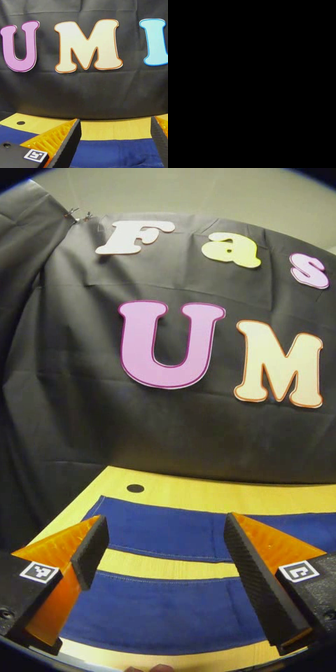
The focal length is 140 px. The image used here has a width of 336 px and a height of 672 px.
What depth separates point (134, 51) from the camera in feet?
2.264

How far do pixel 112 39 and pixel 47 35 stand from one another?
1.225ft

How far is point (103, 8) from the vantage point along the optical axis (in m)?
0.687

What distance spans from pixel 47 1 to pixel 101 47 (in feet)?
1.655

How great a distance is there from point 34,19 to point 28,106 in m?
0.601

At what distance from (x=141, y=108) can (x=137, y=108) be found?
0.093 ft

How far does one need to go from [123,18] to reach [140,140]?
0.724 metres

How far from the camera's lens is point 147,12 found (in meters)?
0.667

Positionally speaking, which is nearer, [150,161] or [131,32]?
[150,161]

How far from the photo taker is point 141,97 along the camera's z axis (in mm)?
723

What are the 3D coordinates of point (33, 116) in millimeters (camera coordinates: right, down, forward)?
(-341, 254, 873)

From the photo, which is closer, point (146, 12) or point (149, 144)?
point (149, 144)

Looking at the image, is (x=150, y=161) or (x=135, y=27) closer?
(x=150, y=161)

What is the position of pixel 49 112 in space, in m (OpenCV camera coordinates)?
(-0.218, 0.203, 0.831)

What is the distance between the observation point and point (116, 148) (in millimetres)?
510

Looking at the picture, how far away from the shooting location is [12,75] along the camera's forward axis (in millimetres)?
791

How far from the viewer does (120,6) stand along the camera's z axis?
67.6 centimetres

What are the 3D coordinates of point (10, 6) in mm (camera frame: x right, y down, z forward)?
(-554, -547, 728)

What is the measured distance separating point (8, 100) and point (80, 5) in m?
0.823

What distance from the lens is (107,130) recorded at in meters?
0.698

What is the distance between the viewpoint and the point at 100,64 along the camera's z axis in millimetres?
713
